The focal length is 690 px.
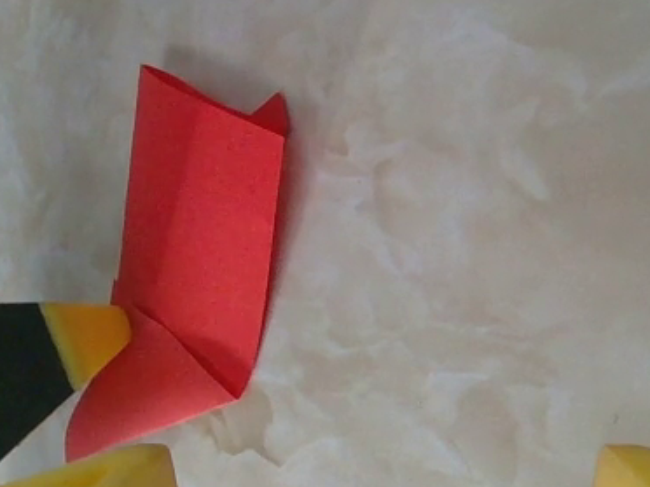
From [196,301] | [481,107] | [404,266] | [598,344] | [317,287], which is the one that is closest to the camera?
[598,344]

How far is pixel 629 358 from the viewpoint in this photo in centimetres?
15.4

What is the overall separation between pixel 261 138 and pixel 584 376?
0.420 feet

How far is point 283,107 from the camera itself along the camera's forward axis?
0.236 metres

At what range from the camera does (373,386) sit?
21.1cm

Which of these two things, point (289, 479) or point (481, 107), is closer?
point (481, 107)

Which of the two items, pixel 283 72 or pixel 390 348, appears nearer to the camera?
pixel 390 348

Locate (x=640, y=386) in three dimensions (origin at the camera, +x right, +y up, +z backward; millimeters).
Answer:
(72, -33, -152)

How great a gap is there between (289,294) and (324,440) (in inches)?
1.96

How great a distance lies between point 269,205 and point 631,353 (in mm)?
126

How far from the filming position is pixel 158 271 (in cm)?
27.8

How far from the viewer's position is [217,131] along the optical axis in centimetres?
24.5

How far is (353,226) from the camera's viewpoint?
8.45 inches

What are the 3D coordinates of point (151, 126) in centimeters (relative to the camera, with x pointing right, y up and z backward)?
(-6.7, 4.6, -27.2)

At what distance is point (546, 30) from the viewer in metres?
0.166

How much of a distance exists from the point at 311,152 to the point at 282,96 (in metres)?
0.025

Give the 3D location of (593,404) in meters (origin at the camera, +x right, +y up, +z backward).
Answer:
(0.064, -0.038, -0.160)

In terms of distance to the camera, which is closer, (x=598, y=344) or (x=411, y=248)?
(x=598, y=344)

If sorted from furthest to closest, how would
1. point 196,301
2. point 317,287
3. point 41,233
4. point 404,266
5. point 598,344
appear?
point 41,233 → point 196,301 → point 317,287 → point 404,266 → point 598,344

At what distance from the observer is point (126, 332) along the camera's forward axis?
29.2cm

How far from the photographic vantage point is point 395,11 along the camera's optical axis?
0.656 ft
